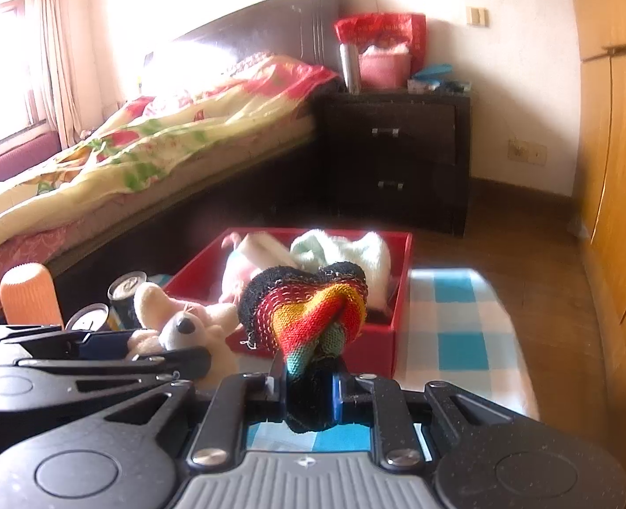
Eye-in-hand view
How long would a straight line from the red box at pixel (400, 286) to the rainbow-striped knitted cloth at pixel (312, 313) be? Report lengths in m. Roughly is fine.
Approx. 0.21m.
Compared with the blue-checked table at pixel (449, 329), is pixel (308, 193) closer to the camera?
No.
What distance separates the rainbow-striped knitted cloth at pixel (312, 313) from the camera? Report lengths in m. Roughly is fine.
Approx. 0.12m.
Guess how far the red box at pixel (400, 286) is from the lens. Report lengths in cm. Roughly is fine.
Approx. 31cm.
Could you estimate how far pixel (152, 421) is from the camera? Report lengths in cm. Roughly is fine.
Approx. 6cm.
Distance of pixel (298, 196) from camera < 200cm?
Yes.
